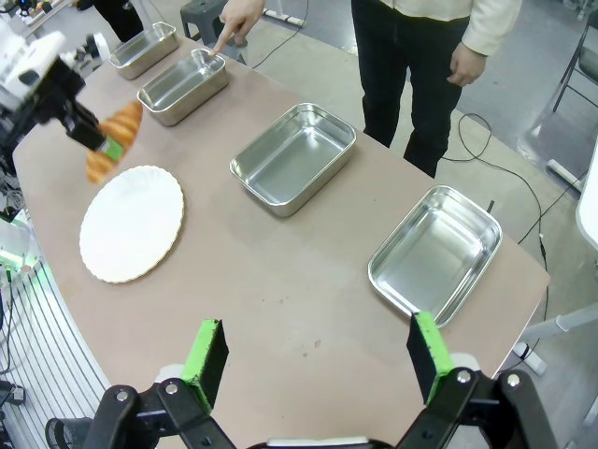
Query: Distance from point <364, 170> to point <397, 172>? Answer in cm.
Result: 5.5 centimeters
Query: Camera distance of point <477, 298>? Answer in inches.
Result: 17.1 inches
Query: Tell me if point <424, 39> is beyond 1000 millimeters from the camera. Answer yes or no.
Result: no
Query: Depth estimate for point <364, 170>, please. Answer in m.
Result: 0.544 meters
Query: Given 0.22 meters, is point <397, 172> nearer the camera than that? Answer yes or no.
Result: no
